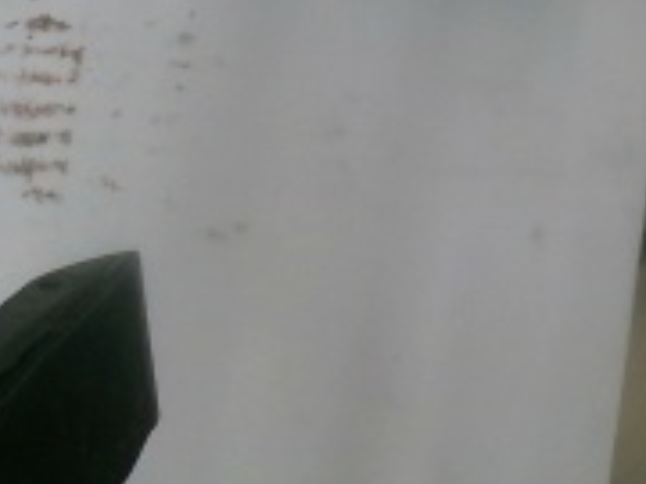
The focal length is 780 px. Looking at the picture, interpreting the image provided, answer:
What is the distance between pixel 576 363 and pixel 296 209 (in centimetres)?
12.3

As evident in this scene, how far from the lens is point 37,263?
31.3 cm

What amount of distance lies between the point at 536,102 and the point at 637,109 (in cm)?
3.9

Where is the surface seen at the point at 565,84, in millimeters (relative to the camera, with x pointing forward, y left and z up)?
(291, -94, 61)

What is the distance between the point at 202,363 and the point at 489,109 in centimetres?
14.8

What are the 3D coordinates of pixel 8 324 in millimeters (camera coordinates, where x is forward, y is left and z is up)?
(78, 30, -8)

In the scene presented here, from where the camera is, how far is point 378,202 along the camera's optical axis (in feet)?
0.98

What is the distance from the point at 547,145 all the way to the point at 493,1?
0.06m

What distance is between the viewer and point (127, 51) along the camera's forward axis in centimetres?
31.0

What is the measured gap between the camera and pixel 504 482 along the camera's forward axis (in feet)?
0.96

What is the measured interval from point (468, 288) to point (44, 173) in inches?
6.68

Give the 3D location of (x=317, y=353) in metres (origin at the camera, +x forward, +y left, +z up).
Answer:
(0.301, 0.001, -0.043)

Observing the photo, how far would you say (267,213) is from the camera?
11.94 inches

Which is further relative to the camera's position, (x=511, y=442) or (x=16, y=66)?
(x=16, y=66)

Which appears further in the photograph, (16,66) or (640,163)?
(16,66)

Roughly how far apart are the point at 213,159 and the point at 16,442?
0.24 meters

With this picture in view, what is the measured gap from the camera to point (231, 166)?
0.30 meters

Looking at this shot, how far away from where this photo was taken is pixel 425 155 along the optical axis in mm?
297

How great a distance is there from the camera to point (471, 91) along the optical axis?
11.63 inches

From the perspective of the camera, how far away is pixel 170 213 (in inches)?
12.10
